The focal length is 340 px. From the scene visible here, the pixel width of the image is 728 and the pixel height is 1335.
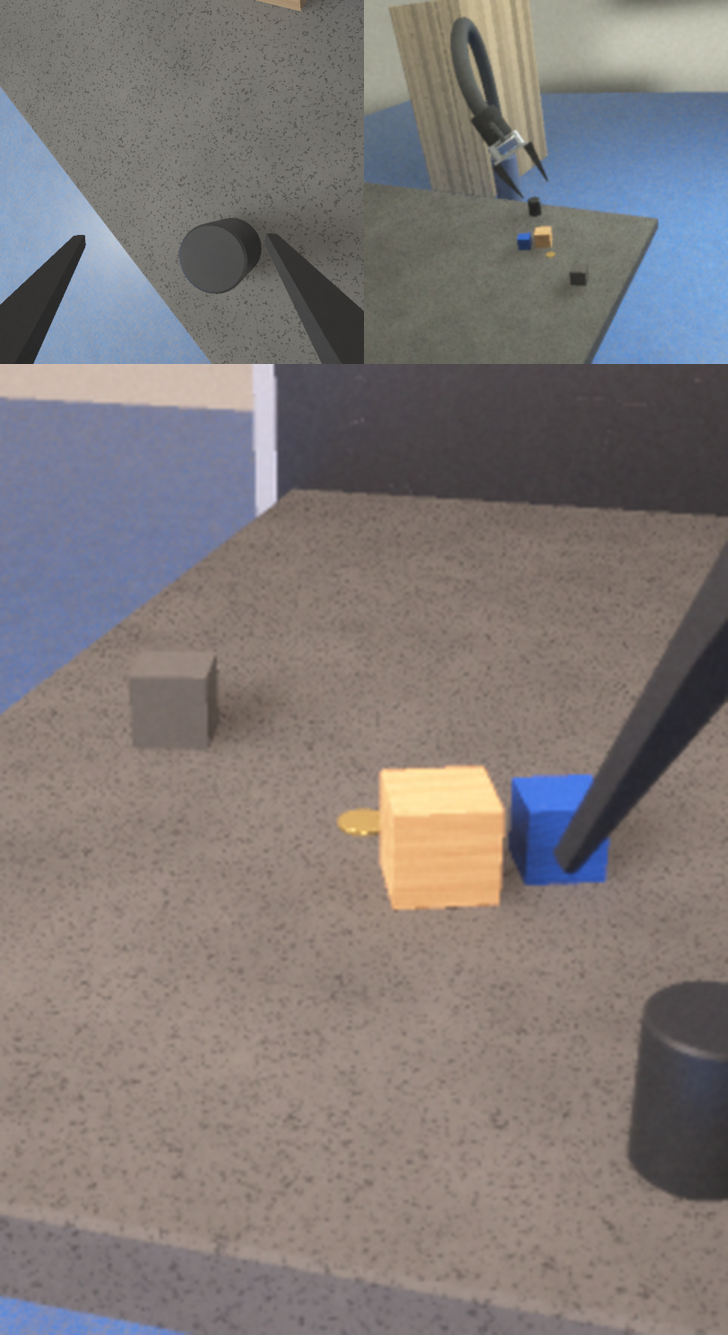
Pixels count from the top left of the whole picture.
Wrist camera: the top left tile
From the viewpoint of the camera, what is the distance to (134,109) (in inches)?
8.75

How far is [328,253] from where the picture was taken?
177 mm

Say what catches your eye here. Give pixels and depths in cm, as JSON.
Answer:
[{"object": "cylinder", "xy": [219, 254], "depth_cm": 15.5}]

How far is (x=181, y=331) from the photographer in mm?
930

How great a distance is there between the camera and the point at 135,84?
22.2 cm

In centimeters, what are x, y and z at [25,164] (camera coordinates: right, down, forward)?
(-54.4, -6.1, 116.3)

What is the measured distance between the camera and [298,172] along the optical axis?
0.603 feet

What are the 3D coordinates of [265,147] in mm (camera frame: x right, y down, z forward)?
(46, -19, 191)

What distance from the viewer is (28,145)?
116.1 cm

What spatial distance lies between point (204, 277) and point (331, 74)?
0.396 feet

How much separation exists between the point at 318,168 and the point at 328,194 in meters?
0.014

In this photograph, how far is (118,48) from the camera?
22.8 centimetres

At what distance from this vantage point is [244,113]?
7.70 inches
